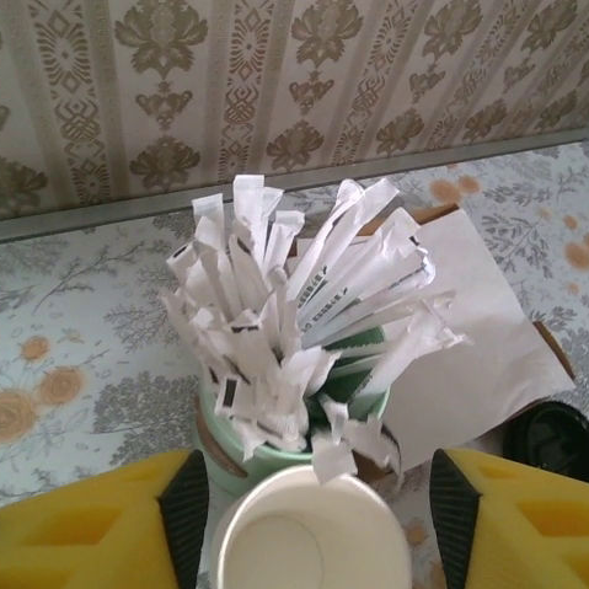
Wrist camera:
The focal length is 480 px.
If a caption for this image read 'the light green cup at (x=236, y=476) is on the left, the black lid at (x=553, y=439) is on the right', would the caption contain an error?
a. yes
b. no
b. no
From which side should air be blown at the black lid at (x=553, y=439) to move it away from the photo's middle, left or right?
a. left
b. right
a. left
